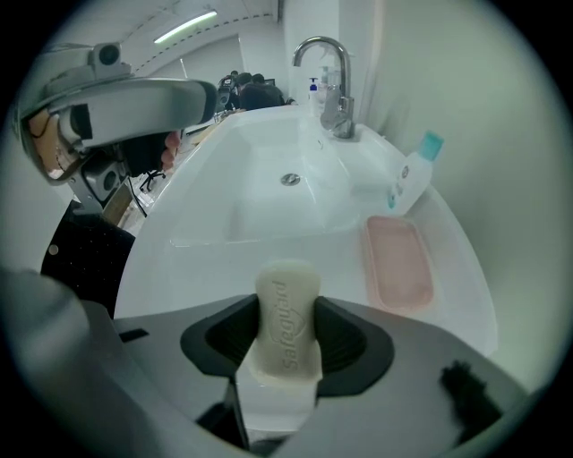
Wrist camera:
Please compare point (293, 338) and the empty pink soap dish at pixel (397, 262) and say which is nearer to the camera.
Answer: point (293, 338)
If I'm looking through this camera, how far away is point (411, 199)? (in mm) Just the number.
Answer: 139
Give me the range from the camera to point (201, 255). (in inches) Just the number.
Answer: 6.1
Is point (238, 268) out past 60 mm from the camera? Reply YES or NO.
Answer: YES
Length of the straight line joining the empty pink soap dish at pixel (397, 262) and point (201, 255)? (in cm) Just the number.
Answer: 24.5
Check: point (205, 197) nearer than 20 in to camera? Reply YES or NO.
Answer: YES
